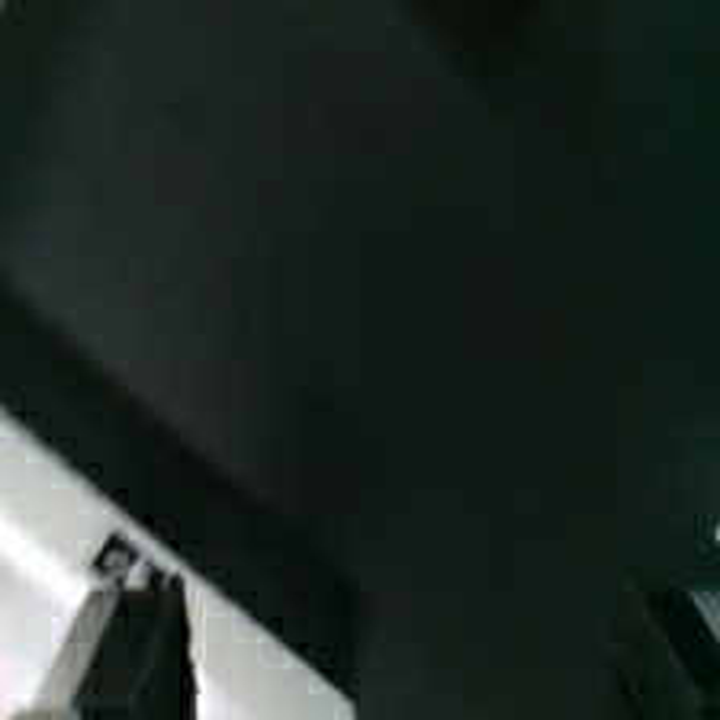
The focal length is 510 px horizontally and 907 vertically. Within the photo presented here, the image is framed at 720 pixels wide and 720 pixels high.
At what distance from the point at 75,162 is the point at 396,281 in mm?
109

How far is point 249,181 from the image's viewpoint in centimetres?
17.4

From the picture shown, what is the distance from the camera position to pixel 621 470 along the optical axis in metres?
0.202

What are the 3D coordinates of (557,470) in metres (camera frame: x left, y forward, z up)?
(-0.075, 0.199, -0.026)

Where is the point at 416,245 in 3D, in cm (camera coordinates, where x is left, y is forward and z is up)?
(-1.8, 18.3, 2.2)

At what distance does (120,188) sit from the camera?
16.9cm

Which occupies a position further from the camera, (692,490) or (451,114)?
(692,490)

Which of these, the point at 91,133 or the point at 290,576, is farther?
the point at 290,576

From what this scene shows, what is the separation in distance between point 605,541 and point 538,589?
2.9 centimetres

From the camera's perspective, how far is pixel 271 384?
0.595ft

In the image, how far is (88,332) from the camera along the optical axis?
172mm

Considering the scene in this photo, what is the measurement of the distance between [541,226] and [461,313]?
0.115 ft

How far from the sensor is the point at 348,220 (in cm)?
18.0

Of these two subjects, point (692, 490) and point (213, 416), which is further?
point (692, 490)

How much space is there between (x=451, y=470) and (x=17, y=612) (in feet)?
0.511

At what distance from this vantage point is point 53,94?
0.164 metres

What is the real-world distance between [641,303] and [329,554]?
0.131 m

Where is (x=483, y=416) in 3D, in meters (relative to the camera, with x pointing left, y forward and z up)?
(-0.045, 0.193, -0.013)

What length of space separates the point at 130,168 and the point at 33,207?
31 mm

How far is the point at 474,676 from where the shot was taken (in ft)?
0.663

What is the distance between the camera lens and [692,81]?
19.1 cm
